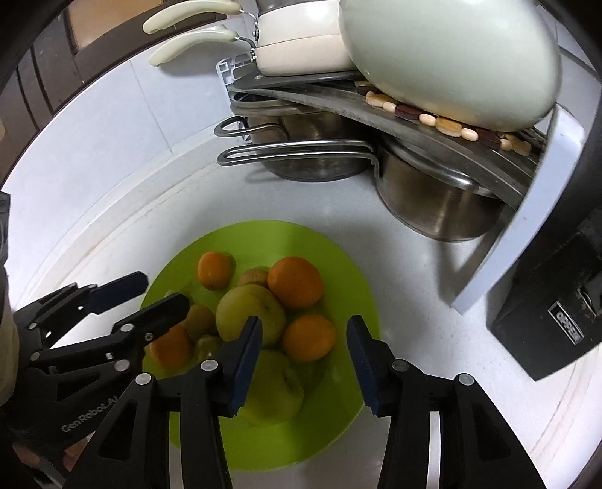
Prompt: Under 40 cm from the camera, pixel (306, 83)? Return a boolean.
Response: True

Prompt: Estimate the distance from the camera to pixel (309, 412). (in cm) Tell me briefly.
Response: Approximately 13.0 cm.

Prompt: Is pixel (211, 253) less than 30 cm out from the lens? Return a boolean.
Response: True

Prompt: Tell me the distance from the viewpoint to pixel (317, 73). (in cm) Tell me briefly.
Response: Roughly 17.4 cm from the viewpoint.

